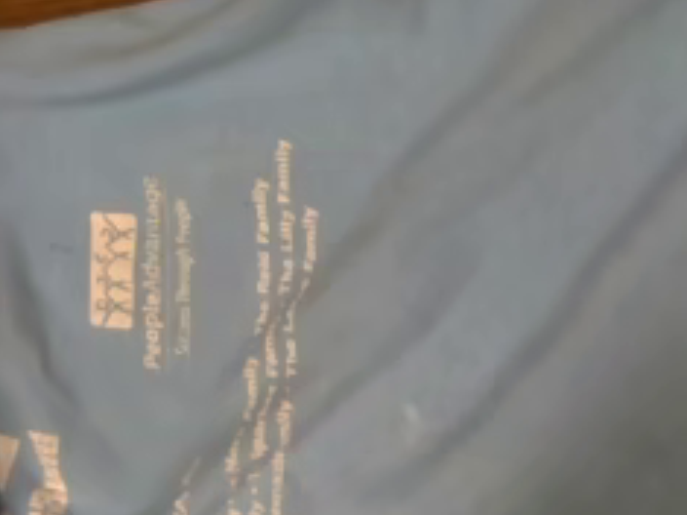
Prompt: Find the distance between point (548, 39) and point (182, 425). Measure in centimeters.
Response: I get 17.8 centimeters.

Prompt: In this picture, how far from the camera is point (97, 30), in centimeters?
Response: Estimated at 35.4 centimeters.

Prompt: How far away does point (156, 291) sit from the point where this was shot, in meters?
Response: That's 0.340 meters.

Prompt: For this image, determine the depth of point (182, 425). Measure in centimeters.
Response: Maybe 33.3 centimeters.

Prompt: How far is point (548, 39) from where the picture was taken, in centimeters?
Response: Estimated at 30.5 centimeters.

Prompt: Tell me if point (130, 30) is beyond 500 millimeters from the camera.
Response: nope

